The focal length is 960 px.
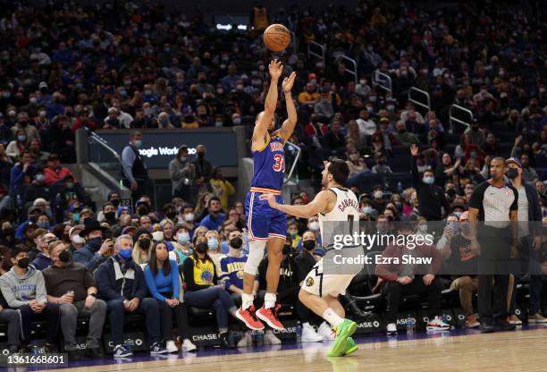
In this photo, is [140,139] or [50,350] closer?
[50,350]

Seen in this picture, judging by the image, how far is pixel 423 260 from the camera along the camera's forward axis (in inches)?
566

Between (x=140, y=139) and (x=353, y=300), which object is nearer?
(x=353, y=300)

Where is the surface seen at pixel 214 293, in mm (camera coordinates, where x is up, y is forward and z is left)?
(-1494, 13258, 812)

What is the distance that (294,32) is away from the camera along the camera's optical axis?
2864 cm

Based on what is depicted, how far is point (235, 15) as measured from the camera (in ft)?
99.3

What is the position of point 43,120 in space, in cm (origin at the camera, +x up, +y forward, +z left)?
(138, 2005, 483)

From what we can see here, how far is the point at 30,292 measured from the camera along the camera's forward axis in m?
12.5

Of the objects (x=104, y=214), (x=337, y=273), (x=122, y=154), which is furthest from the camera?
(x=122, y=154)

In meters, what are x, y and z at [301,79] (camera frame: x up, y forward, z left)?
(2.90, 25.91, -0.76)

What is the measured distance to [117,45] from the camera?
24.7 m

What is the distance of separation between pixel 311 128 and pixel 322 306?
11.4 metres

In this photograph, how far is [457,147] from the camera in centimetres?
2134

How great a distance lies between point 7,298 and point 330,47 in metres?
17.7

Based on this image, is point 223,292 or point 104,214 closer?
point 223,292

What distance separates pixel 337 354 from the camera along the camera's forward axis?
10648 mm

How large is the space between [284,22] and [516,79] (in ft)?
23.2

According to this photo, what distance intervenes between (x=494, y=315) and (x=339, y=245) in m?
3.86

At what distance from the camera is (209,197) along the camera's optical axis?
16.7m

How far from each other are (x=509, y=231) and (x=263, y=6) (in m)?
18.5

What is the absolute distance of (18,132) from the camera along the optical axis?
62.1 ft

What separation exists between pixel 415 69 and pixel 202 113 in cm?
856

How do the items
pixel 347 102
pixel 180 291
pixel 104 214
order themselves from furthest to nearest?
pixel 347 102 > pixel 104 214 > pixel 180 291
